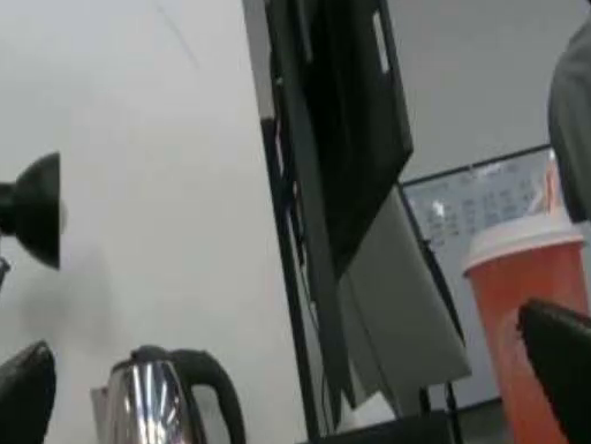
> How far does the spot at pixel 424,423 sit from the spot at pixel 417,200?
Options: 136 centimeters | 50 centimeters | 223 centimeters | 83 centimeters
223 centimeters
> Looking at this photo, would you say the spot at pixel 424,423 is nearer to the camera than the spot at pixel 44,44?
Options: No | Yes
Yes
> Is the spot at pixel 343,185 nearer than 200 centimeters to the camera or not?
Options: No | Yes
Yes
